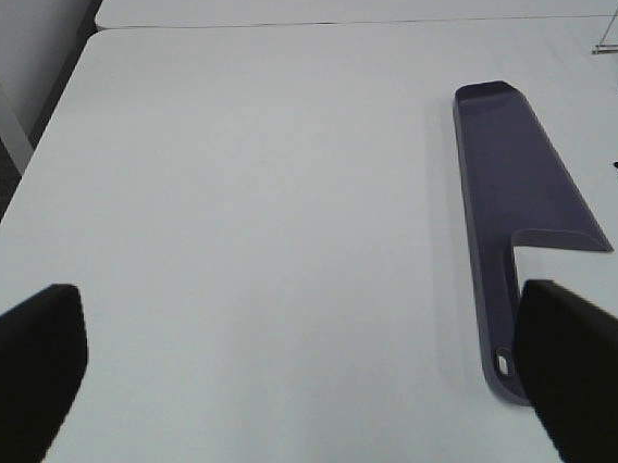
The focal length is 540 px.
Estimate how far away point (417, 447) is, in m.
0.343
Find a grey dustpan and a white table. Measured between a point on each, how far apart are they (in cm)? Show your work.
Grey dustpan: pixel (520, 170), depth ≈ 49.3 cm
White table: pixel (260, 159), depth ≈ 51.1 cm
Offset across the image ≈ 23.9 cm
Depth offset = 51.1 - 49.3 = 1.8 cm
Total distance = sqrt(offset across the image^2 + depth offset^2) = sqrt(23.9^2 + 1.8^2) = 24.0 cm
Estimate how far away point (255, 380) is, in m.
0.372
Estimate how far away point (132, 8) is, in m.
0.695
